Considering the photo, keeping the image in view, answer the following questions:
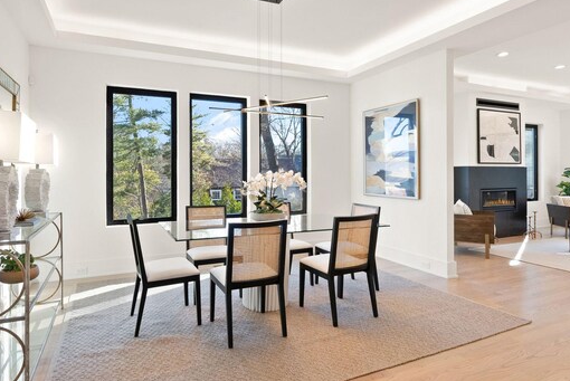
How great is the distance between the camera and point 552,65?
5.78 metres

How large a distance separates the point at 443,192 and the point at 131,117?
13.0 ft

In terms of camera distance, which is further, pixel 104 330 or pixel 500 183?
pixel 500 183

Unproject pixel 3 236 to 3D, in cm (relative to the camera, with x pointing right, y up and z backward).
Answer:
(-157, -26, -189)

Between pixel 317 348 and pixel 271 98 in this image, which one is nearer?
pixel 317 348

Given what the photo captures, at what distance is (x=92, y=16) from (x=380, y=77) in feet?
12.7

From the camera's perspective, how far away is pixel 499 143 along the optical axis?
710cm

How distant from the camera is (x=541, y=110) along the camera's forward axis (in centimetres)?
827

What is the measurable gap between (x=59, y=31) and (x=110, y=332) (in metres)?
3.12

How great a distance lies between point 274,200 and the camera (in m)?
3.47

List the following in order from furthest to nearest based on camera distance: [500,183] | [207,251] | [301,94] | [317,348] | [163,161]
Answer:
1. [500,183]
2. [301,94]
3. [163,161]
4. [207,251]
5. [317,348]

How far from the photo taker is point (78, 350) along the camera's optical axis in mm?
2461

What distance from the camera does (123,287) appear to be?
378 centimetres

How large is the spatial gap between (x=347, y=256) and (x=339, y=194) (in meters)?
2.91

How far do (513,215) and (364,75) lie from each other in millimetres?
4331

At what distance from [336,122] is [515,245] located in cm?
375

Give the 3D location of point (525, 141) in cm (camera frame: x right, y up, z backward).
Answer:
(526, 109, -821)

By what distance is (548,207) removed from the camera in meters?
7.53

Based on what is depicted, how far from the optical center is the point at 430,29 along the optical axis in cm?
416

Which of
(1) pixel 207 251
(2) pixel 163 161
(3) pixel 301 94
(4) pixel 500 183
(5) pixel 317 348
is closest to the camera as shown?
(5) pixel 317 348

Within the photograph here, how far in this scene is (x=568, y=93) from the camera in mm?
7682

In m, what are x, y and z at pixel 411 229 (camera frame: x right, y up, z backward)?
(1.66, -0.51, -4.88)
